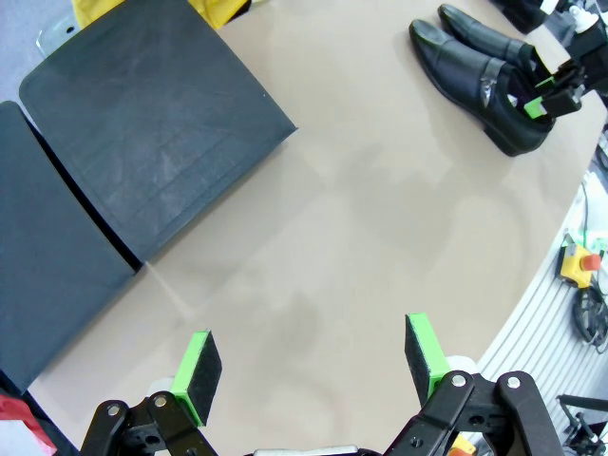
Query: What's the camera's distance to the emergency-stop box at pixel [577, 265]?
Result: Roughly 57.9 cm
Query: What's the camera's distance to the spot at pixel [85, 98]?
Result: Roughly 28.4 cm
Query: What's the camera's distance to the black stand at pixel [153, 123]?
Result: Roughly 31.3 cm
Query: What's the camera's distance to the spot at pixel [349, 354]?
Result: Roughly 39.5 cm
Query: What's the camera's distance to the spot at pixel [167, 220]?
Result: Roughly 32.2 cm
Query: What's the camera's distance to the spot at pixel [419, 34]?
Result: Roughly 45.4 cm
